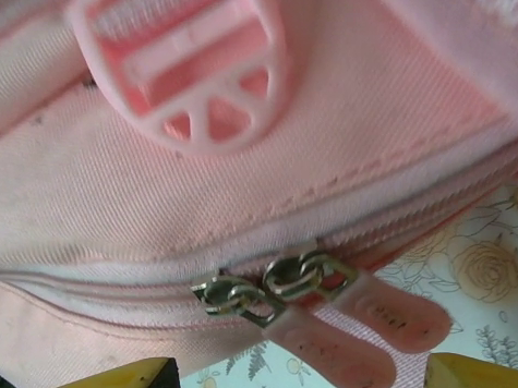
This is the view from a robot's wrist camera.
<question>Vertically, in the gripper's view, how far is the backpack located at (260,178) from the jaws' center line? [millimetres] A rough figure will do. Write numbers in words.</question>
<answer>up by forty millimetres</answer>
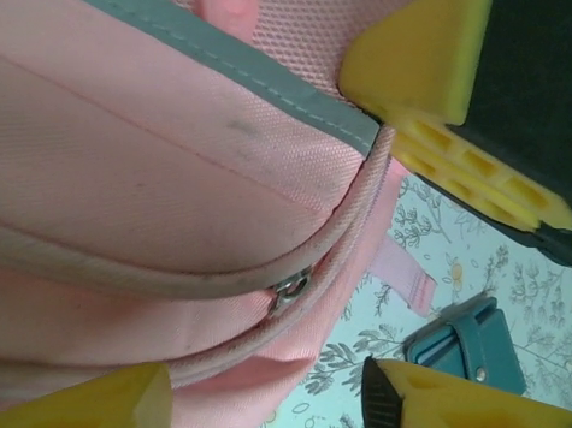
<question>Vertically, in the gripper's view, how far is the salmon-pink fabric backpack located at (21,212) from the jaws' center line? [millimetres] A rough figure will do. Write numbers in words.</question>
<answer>up by thirty millimetres</answer>
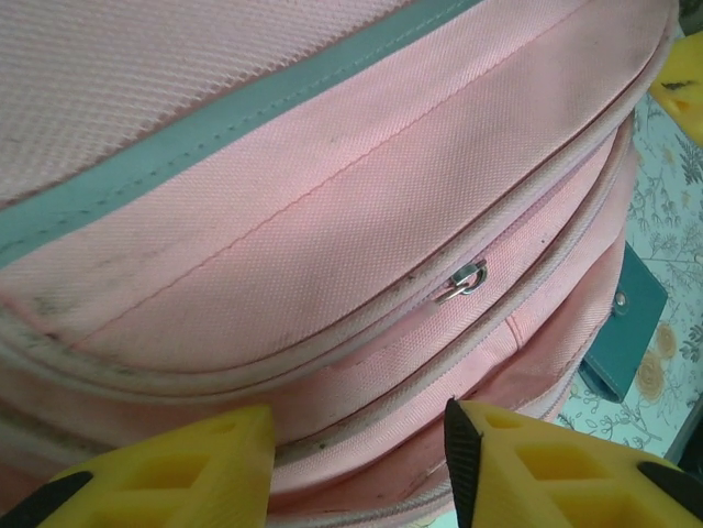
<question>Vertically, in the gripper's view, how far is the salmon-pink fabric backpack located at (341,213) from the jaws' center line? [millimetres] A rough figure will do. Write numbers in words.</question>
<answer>up by thirty-nine millimetres</answer>
